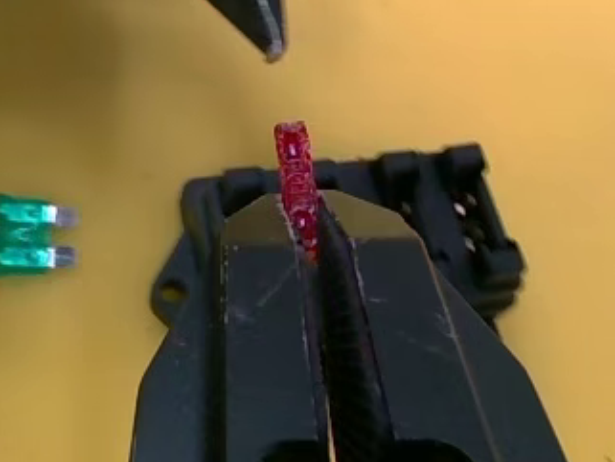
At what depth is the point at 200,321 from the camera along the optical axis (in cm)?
7.3

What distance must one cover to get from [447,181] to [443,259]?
1.8 centimetres

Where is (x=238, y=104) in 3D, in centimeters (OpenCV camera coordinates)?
(-1.8, -3.3, 19.2)

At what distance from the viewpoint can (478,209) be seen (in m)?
0.165

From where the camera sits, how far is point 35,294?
0.528ft

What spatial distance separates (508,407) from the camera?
6.8cm

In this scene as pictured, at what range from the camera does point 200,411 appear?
0.065m

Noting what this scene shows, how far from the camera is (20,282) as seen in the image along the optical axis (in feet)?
0.529

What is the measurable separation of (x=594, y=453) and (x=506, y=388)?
0.392 ft

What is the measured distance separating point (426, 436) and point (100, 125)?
0.138 meters

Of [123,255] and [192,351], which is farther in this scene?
[123,255]

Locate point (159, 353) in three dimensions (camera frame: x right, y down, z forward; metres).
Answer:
(-0.014, 0.011, 0.070)

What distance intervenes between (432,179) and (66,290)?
83 mm

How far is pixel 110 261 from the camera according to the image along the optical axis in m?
0.168

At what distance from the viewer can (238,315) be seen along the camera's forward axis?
70 mm

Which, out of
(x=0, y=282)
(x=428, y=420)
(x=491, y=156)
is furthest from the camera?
(x=491, y=156)

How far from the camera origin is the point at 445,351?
0.070 meters

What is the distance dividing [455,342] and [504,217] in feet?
0.425

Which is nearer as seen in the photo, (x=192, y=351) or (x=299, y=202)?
(x=192, y=351)

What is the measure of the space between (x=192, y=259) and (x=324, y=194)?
0.239 feet

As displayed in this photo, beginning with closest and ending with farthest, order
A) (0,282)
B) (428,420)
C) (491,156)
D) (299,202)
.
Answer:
1. (428,420)
2. (299,202)
3. (0,282)
4. (491,156)

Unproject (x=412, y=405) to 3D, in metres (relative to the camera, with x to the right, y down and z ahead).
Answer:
(0.009, 0.014, 0.065)

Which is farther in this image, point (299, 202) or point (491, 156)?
point (491, 156)
